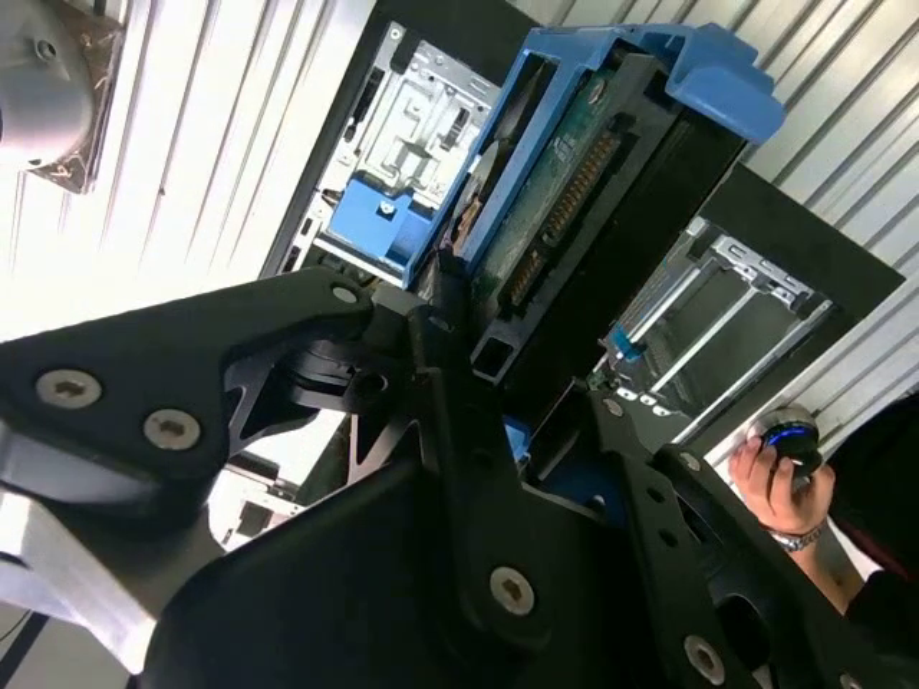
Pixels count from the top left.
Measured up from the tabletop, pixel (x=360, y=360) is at 16.5 inches.
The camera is 19.9 inches above the tabletop.
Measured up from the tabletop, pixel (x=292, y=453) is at 6.3 inches.
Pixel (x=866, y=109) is 0.0 inches above the tabletop.
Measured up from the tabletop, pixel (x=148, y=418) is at 18.0 inches.
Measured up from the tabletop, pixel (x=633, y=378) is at 5.9 inches.
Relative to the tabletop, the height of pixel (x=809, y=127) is 0.0 inches.
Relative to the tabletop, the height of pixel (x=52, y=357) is 17.9 inches.
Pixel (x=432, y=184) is 6.6 inches above the tabletop.
